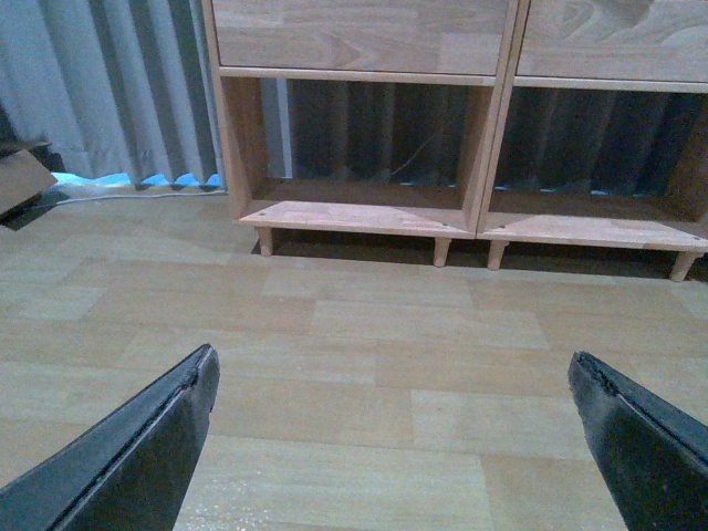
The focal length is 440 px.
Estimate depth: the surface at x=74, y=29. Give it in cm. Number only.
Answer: 122.1
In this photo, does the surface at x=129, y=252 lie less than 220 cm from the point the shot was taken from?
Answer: yes
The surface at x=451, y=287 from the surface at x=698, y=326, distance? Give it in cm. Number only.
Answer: 55.8
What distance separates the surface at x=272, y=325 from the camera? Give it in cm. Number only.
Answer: 94.1
